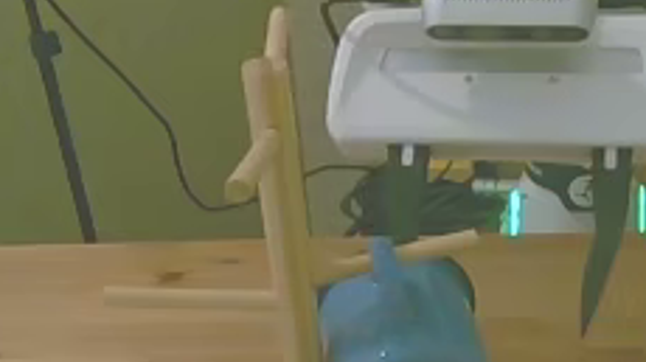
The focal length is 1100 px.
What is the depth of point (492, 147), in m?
0.618
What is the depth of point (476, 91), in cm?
59.4
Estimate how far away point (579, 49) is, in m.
0.595
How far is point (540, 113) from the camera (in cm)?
58.7
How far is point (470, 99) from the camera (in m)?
0.593
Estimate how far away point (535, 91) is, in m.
0.590
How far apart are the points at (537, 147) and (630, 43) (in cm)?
7.4
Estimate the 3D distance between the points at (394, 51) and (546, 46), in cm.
8.3
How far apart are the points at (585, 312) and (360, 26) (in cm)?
19.8
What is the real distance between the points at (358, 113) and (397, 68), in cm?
3.3
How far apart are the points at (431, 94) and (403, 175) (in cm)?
4.6
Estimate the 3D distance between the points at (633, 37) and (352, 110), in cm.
15.6
